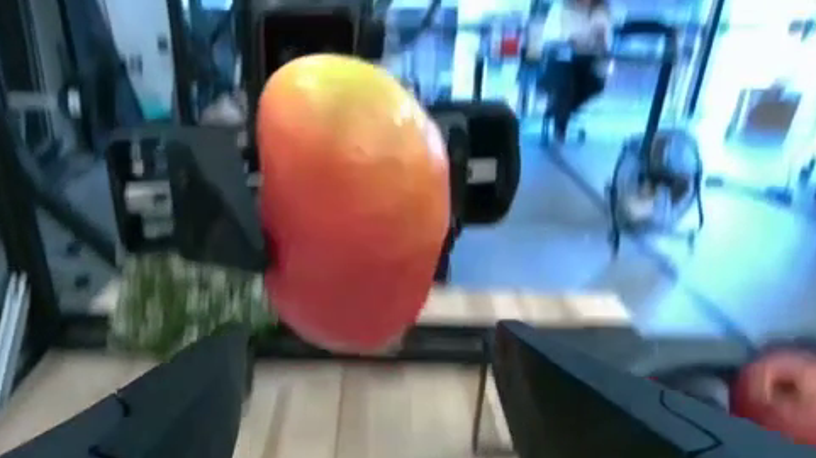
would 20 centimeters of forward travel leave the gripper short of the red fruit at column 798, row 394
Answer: no
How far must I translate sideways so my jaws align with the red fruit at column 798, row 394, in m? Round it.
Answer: 0.19 meters right
